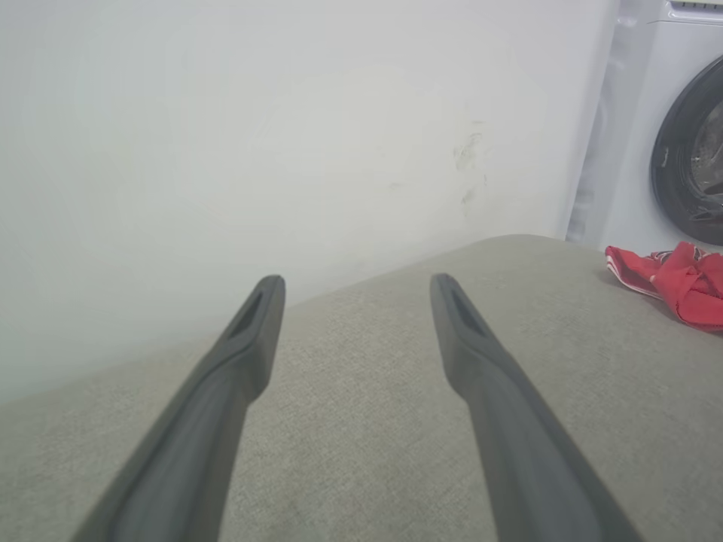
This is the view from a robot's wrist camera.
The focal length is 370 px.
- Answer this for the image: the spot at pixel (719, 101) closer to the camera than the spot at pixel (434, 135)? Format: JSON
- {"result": false}
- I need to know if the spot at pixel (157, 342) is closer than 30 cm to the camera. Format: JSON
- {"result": false}
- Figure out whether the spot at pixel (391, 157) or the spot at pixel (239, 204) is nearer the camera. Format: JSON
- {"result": "spot at pixel (239, 204)"}
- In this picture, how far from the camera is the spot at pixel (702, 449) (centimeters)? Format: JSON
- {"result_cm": 21.6}
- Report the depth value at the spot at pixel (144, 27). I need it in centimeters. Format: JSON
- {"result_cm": 35.7}
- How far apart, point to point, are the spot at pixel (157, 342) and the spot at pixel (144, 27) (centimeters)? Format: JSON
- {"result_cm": 35.4}
